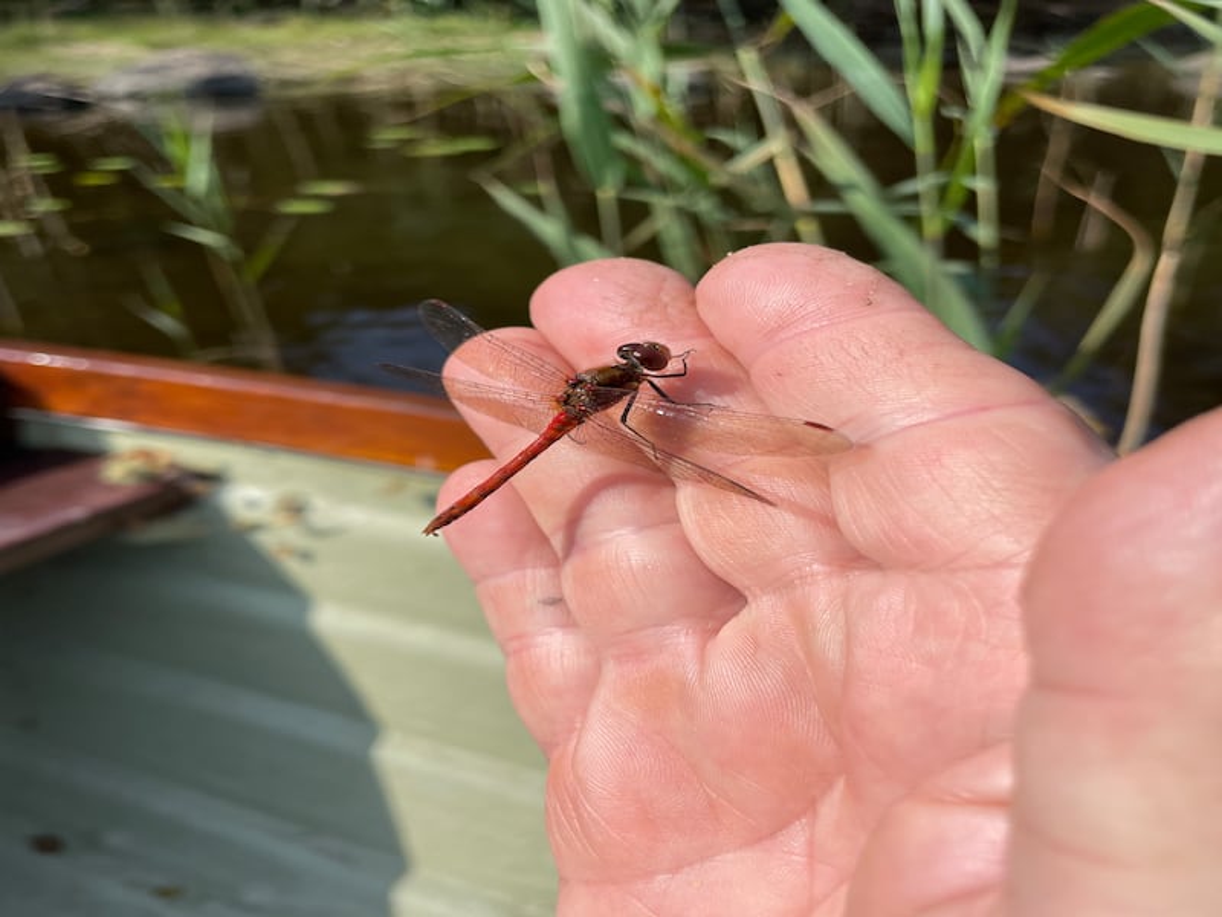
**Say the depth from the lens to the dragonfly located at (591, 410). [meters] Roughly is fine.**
0.19 m

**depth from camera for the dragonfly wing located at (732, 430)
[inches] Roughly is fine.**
6 in

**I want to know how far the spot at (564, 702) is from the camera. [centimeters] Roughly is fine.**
18 cm

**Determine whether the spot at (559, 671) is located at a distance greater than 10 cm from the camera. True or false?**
true

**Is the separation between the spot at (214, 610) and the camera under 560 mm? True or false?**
true

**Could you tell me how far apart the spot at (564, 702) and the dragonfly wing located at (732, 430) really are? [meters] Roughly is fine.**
0.04 m

